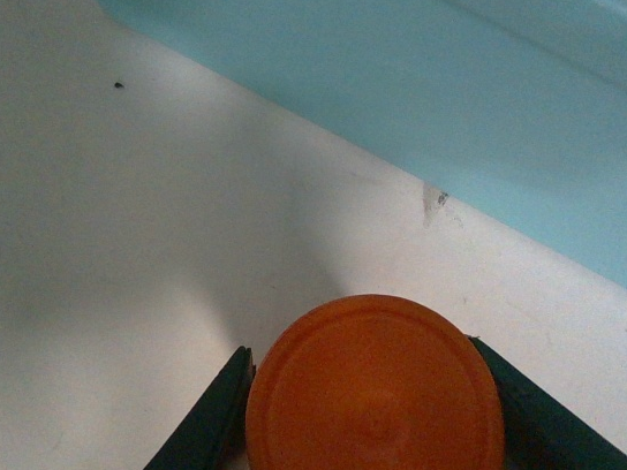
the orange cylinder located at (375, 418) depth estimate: 7.8 centimetres.
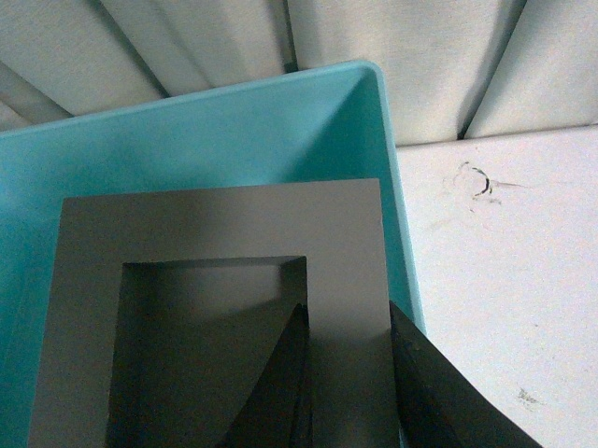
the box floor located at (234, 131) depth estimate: 22.9 centimetres.
